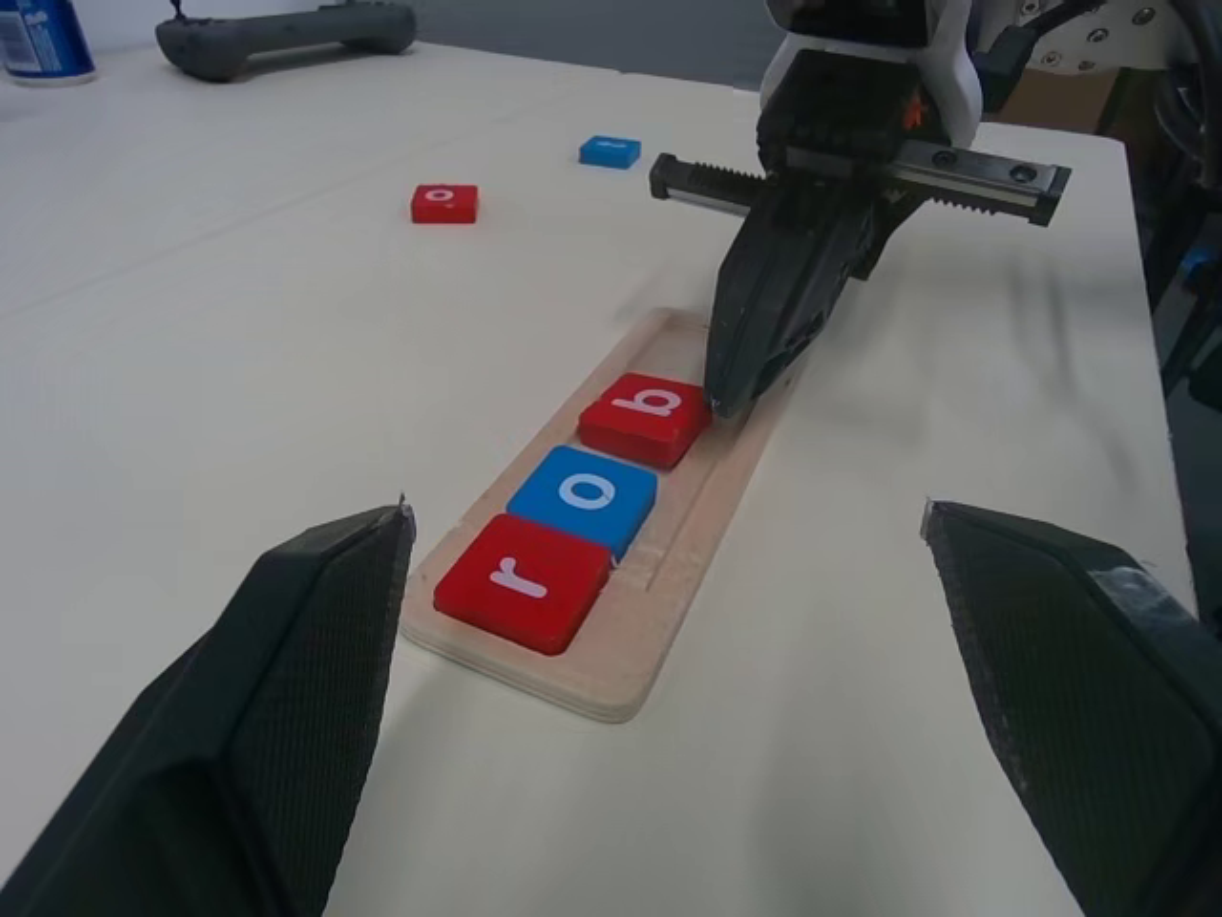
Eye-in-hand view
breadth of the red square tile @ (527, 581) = 1.3 inches.
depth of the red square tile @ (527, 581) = 6.7 inches.
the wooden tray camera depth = 6.2 inches.
